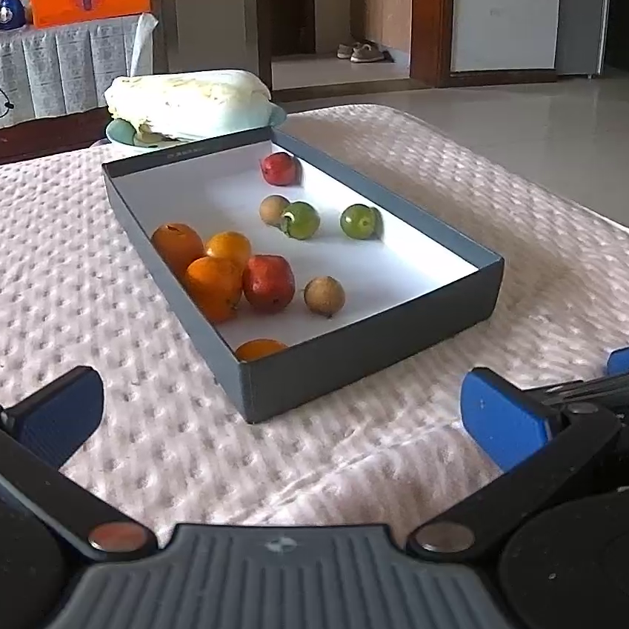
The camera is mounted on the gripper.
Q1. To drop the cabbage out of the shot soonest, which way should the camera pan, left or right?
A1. Right.

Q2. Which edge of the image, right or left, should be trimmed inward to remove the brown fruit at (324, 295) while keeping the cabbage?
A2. Right.

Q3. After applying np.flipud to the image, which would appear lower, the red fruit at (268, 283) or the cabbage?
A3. The cabbage.

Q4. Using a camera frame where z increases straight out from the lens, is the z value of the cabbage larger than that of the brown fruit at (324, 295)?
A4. Yes.

